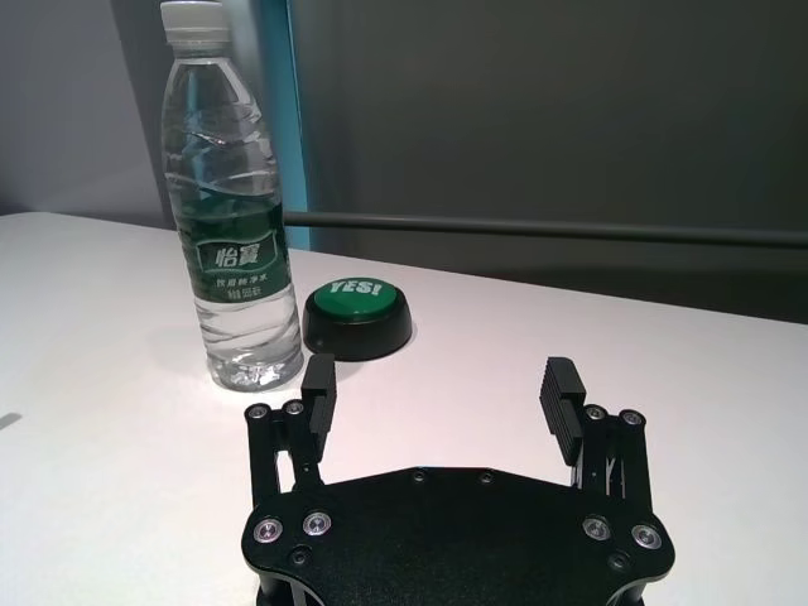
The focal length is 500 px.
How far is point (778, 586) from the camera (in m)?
0.206
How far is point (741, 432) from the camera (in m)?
0.289
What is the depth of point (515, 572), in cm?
9.3
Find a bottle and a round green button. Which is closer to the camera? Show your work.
Bottle: pixel (220, 164), depth: about 26.3 cm
Round green button: pixel (346, 297), depth: about 37.2 cm
Depths: 26.3 < 37.2
Closer: bottle
